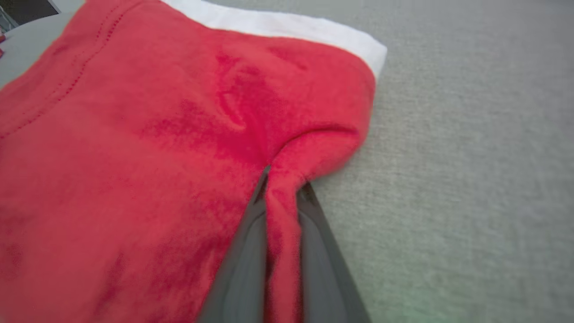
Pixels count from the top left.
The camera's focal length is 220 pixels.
Q: What's the camera's distance to the garment located at (x=157, y=134)? (in cm) Roughly is fine. Digits only.
A: 11
Q: Work out how far the spot at (x=447, y=202) is from the camera's viewpoint. (in cm) Roughly is fine. Digits only.
A: 8
Q: The spot at (x=175, y=24) is it farther from camera than the spot at (x=476, y=83)?
A: yep
Q: Find the distance between the spot at (x=140, y=198) and the camera. (in cm) Roughly is fine. Digits only.
A: 9
Q: distance the spot at (x=476, y=83) and the garment located at (x=157, y=134)
(in cm) Roughly is fine. Digits only.
A: 17
